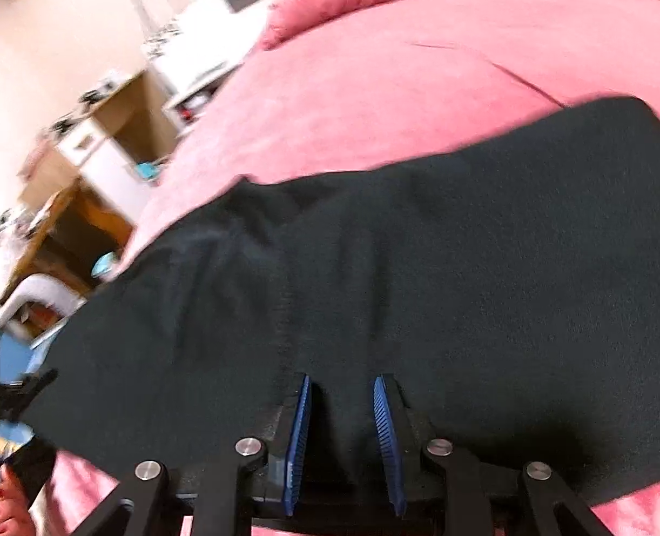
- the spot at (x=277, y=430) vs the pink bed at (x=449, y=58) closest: The spot at (x=277, y=430)
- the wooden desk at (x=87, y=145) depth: 119.5 centimetres
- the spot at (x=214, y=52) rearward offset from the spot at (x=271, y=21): 65.0 centimetres
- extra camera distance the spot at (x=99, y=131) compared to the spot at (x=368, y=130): 96.3 centimetres
